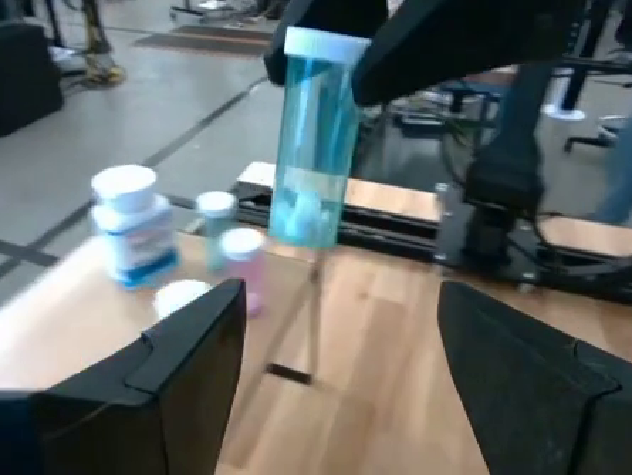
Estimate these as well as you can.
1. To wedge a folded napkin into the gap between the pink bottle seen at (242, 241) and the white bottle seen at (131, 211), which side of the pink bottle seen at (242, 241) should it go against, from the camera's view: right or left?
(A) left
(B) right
(A)
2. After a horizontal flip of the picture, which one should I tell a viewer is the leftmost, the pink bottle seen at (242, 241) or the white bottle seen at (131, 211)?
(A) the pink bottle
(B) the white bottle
(A)
